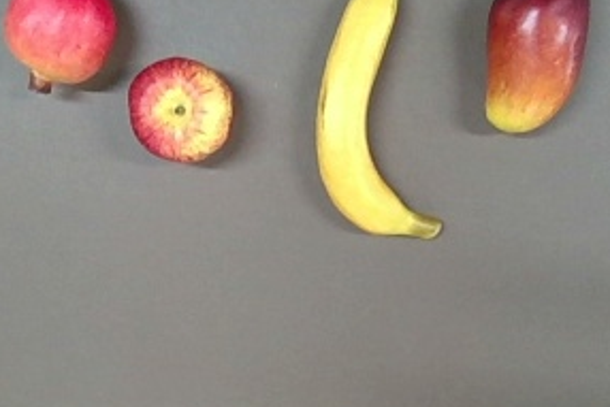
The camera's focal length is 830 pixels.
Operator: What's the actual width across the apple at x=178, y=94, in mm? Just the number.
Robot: 69
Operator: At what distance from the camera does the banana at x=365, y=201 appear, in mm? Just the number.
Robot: 599
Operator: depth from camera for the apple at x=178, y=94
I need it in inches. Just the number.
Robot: 22.2
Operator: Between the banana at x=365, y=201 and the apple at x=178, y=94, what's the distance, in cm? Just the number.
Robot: 15.2
